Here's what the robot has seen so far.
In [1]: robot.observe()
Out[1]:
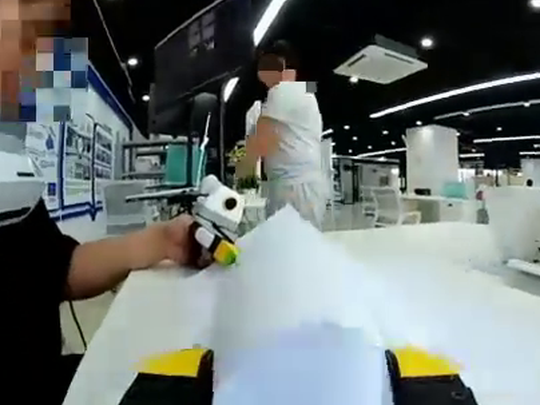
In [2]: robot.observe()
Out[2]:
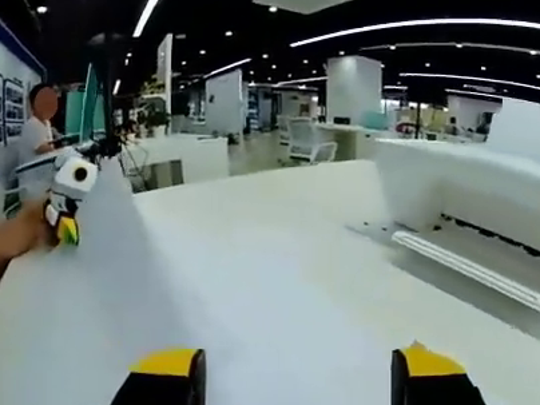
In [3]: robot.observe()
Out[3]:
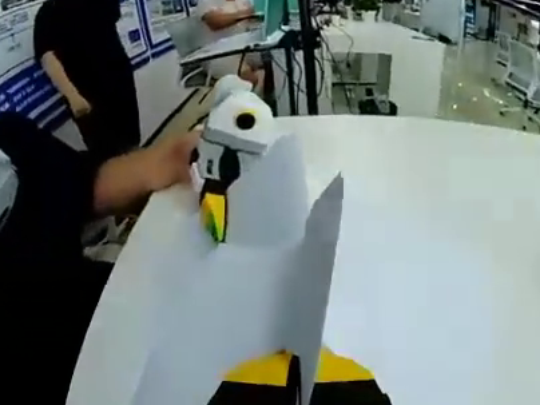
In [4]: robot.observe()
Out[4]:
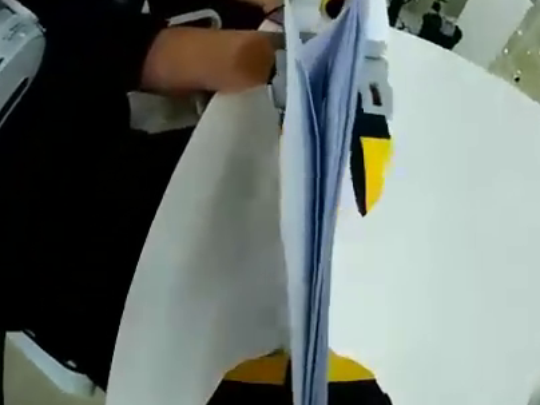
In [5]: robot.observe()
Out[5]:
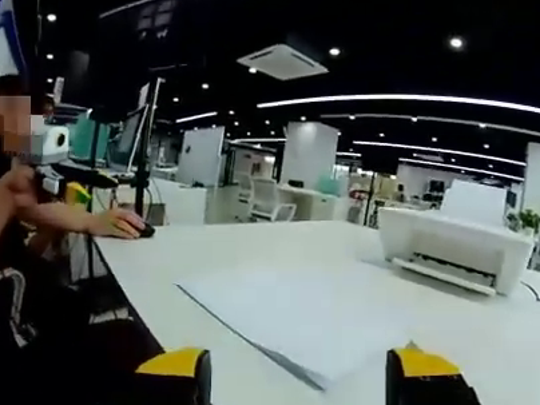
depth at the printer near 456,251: 1.9 ft
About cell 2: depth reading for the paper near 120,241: 1.4 ft
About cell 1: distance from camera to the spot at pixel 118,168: 14.3 ft
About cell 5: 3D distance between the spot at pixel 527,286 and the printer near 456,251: 1.0 ft
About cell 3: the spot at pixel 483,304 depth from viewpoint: 0.7 ft
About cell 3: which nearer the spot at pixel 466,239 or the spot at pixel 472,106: The spot at pixel 466,239
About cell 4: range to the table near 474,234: 0.9 ft
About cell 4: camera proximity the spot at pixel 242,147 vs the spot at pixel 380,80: The spot at pixel 380,80
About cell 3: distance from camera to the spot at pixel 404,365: 0.6 ft
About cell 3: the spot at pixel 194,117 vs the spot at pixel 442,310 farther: The spot at pixel 194,117
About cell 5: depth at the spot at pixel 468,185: 2.6 ft
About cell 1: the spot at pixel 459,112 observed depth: 15.2 ft
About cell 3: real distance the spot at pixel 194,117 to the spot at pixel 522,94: 11.1 ft
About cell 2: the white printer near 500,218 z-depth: 0.9 ft
